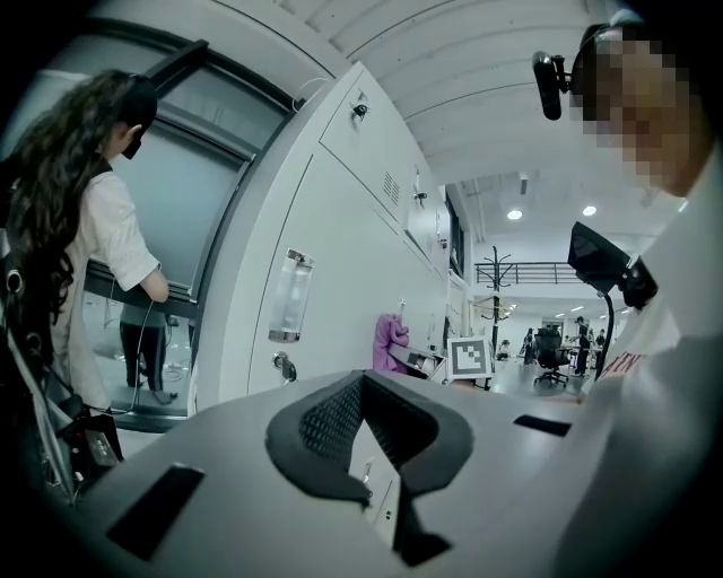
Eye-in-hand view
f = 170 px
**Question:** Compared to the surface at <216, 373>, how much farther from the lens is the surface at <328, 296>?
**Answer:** roughly 10.2 cm

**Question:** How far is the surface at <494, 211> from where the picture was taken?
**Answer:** roughly 463.5 cm

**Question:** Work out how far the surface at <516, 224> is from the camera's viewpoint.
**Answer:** roughly 471.7 cm

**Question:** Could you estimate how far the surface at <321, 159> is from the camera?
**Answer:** roughly 21.9 cm

